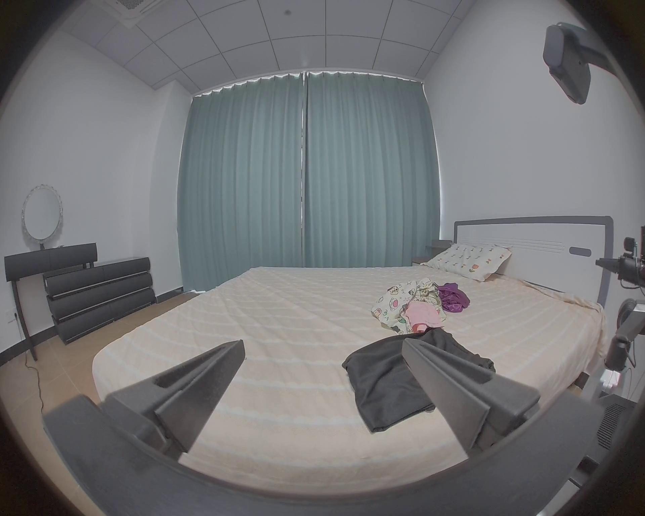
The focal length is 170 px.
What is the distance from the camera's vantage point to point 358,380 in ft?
0.917

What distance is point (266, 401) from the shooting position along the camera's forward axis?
25.3 cm

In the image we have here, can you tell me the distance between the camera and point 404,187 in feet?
5.868

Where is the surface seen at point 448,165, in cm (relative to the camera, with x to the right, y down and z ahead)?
(141.0, -103.4, 152.6)

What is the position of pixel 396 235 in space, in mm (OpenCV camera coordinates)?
(835, -249, 1856)

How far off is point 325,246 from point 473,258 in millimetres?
1374

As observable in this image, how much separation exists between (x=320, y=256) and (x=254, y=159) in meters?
1.351

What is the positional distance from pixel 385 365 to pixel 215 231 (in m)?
2.137

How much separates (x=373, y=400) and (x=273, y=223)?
181.5 centimetres

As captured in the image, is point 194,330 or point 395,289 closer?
point 194,330

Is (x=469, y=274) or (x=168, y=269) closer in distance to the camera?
(x=469, y=274)

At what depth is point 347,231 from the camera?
1.850m

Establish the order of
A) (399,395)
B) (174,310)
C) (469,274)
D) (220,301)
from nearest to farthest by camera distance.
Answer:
1. (399,395)
2. (174,310)
3. (220,301)
4. (469,274)

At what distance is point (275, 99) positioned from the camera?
1.645m

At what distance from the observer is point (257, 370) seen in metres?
0.333

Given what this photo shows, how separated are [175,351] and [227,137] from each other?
2339mm

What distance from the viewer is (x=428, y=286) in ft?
2.081

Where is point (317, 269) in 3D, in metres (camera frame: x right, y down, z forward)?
(-0.037, 0.097, 1.480)

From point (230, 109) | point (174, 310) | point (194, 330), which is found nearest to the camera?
point (194, 330)

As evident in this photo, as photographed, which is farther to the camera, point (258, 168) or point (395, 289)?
point (258, 168)

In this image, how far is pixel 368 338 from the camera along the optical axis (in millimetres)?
468

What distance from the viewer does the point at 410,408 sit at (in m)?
0.215

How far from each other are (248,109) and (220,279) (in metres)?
2.157
